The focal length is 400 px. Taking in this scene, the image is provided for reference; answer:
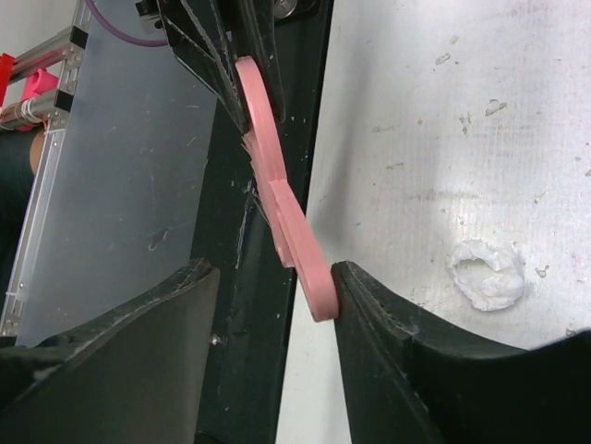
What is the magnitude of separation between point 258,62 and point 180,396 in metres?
0.164

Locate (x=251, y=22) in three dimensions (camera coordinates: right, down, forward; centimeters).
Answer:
(-2.2, -9.9, 19.8)

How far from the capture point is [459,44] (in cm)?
31.1

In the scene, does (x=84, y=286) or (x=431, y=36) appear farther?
(x=84, y=286)

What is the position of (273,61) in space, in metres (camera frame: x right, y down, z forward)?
(-0.011, -0.083, 0.206)

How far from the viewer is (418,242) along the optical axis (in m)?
0.296

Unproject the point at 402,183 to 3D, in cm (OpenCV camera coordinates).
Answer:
(8.2, -3.0, 31.3)

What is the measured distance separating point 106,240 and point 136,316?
0.490 metres

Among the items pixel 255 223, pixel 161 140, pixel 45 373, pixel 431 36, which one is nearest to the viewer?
pixel 45 373

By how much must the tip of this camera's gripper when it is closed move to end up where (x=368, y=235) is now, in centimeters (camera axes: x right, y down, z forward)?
(6.7, -0.7, 17.0)

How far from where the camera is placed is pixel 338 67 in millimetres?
371

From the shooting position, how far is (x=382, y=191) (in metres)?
0.321

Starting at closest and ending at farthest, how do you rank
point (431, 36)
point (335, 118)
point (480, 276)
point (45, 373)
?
1. point (45, 373)
2. point (480, 276)
3. point (431, 36)
4. point (335, 118)

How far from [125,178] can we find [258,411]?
1.156ft

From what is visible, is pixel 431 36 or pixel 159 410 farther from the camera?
pixel 431 36

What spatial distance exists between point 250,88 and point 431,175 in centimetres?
16.7

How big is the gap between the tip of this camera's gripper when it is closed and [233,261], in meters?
0.247

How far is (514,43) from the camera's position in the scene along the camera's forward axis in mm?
288

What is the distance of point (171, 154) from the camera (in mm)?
484

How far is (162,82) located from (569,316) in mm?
508

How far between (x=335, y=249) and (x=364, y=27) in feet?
0.666

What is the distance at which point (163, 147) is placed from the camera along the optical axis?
0.496 m

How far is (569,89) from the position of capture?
26.3 centimetres

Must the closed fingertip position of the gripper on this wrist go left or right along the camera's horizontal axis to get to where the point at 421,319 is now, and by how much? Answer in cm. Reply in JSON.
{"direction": "right", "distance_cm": 3.7}

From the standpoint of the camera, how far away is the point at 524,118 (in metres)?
0.274

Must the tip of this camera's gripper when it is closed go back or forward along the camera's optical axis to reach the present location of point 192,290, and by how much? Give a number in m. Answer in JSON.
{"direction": "back", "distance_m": 0.041}

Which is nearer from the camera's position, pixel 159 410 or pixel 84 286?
pixel 159 410
